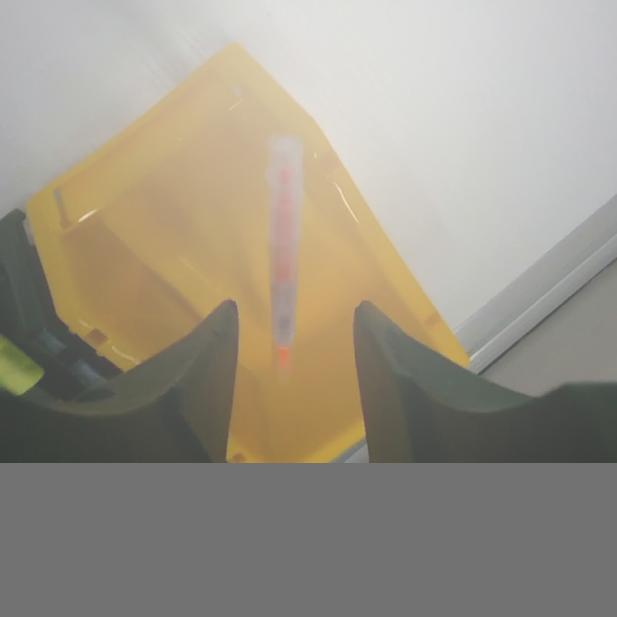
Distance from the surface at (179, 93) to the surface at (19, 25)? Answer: About 82 mm.
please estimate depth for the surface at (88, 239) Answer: About 200 mm.
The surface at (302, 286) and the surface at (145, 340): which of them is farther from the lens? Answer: The surface at (302, 286).
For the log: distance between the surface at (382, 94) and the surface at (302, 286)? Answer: About 119 mm.
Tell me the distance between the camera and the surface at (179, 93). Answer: About 194 mm.
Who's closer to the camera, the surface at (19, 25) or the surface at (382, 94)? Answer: The surface at (19, 25).
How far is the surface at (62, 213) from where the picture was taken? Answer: About 189 mm.
